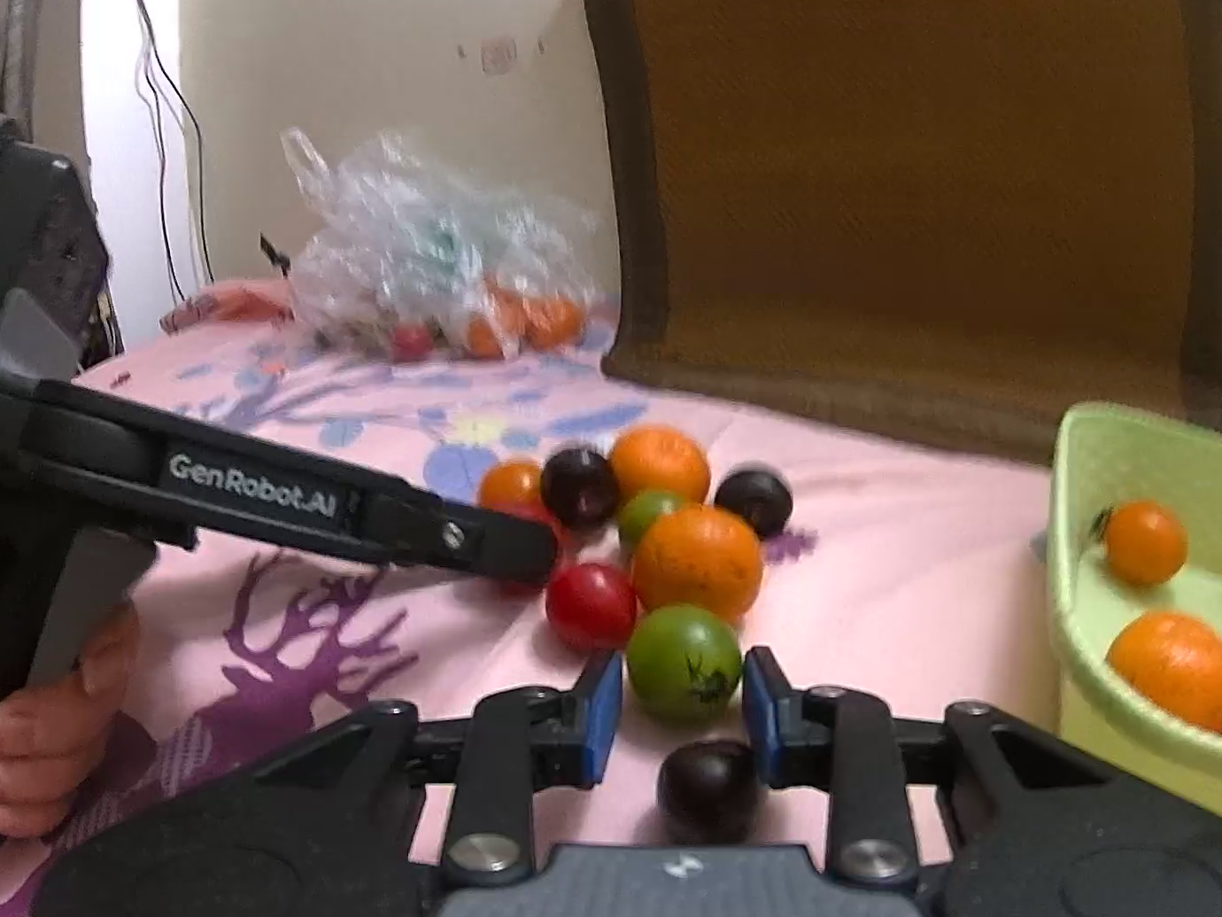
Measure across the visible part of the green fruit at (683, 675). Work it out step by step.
True size ≈ 2.9 cm
Edges: (683, 604), (683, 724)
Apparent size = 724 − 604 = 120 px
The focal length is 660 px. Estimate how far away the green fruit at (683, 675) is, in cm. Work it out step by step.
Distance = focal length × true size / apparent size = 660 × 2.9 / 120 = 15.9 cm
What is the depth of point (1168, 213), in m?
0.248
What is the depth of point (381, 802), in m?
0.067
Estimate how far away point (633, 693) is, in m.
0.169
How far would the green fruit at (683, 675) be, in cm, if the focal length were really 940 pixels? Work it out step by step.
Distance = focal length × true size / apparent size = 940 × 2.9 / 120 = 22.7 cm
